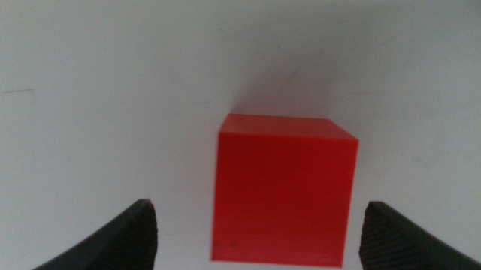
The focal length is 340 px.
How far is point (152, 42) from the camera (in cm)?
16.0
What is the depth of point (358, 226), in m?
0.178
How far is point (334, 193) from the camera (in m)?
0.128
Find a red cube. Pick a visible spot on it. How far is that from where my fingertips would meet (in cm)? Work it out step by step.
Where the fingertips would meet: pixel (259, 224), depth ≈ 11.9 cm
Red cube: pixel (286, 156), depth ≈ 12.5 cm
Ahead = object depth - fingertip depth = 12.5 - 11.9 = 0.6 cm
Right of the fingertips ≈ 1.0 cm
Down from the fingertips ≈ -2.3 cm
Distance = √(ahead² + right² + down²) = √(0.6² + 1.0² + (-2.3)²) = 2.6 cm
